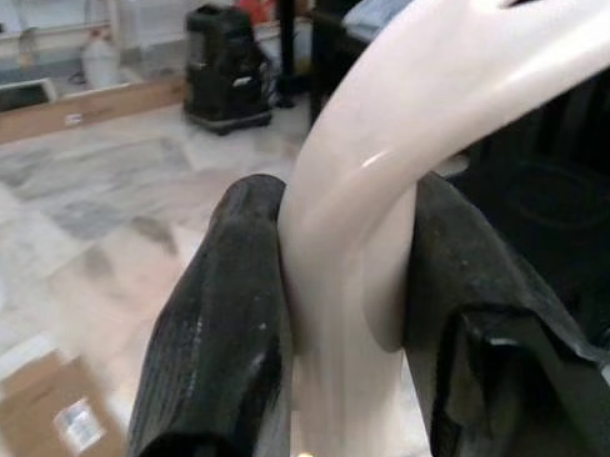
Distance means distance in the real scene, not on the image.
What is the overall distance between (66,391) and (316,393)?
89.7cm

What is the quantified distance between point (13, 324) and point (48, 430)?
1.022 ft

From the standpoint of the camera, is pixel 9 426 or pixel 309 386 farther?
pixel 9 426

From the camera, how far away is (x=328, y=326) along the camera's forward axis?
0.075 m

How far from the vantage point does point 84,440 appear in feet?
2.768

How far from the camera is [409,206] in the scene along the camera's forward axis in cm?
6.3

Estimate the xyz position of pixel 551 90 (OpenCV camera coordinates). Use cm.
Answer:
(3.9, -2.2, 8.1)

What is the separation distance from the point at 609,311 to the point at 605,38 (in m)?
1.021

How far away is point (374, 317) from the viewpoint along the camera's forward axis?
0.259 feet

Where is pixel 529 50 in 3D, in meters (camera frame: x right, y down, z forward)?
(0.034, -0.027, 0.076)

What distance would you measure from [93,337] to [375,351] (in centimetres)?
105.7

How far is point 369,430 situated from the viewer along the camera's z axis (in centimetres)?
9.5

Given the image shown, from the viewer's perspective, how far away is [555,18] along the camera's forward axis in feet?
0.242

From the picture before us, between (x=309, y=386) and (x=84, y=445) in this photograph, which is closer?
(x=309, y=386)

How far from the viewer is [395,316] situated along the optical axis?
8.3 cm

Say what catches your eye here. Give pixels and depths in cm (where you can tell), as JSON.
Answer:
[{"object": "black bin", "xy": [218, 68]}, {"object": "dustpan handle", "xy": [380, 235], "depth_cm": 6.4}]

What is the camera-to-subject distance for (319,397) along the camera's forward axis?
0.088 metres

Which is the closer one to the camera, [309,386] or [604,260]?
[309,386]
